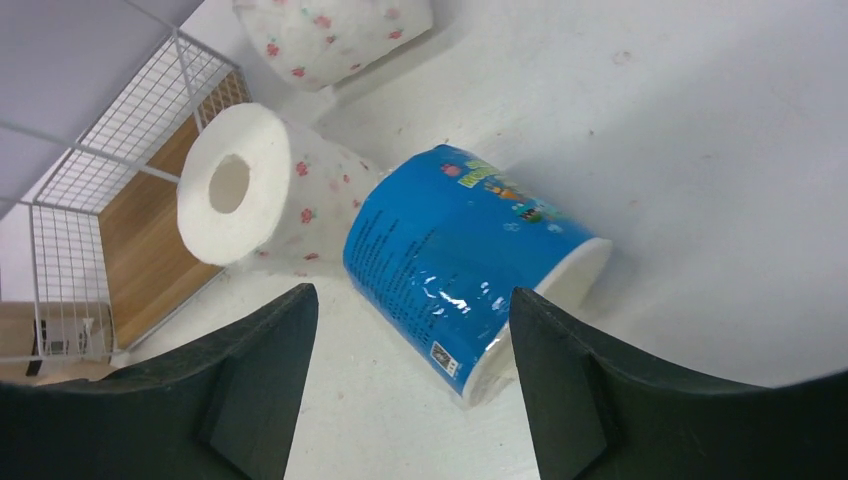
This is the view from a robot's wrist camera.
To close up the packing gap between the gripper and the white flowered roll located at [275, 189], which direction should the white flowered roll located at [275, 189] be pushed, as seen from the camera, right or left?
right

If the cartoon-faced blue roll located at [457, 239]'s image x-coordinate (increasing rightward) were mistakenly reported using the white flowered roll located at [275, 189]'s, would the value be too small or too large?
too small

